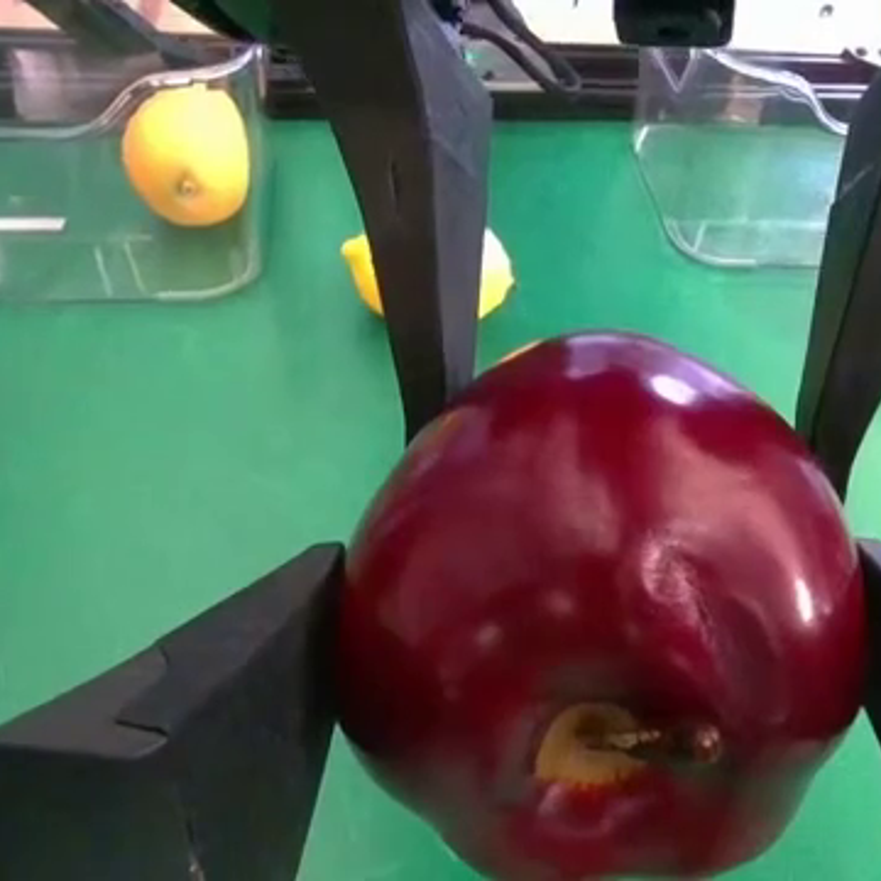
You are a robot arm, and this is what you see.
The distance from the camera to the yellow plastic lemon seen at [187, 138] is 33 cm.
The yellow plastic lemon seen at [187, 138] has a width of 5 cm.
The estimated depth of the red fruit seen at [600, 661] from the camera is 8 cm.
